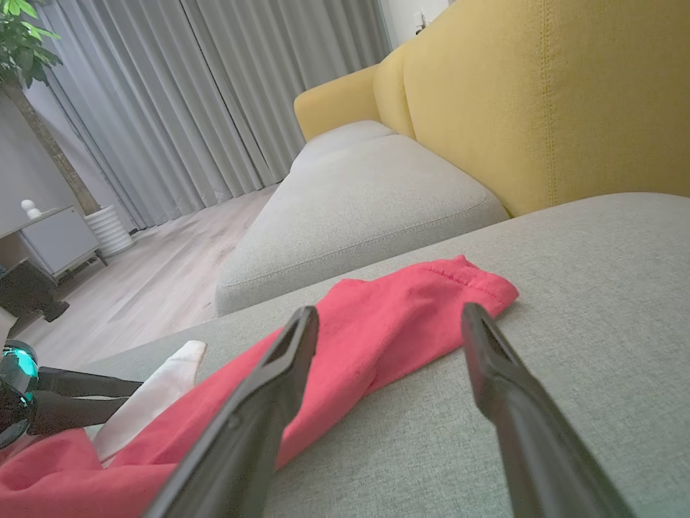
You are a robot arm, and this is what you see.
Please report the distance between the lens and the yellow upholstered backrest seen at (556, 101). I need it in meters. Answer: around 0.462 m
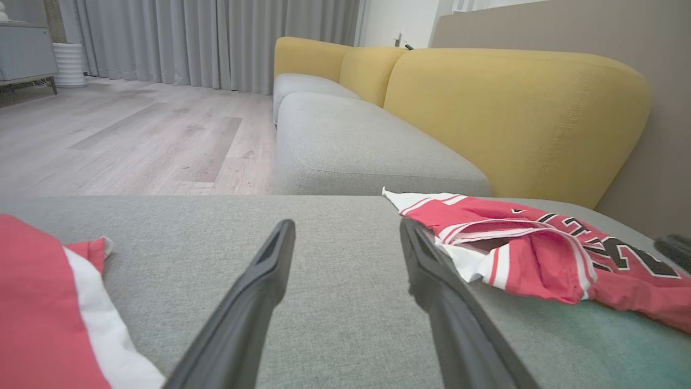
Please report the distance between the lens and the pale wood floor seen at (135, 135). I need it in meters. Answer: around 1.419 m
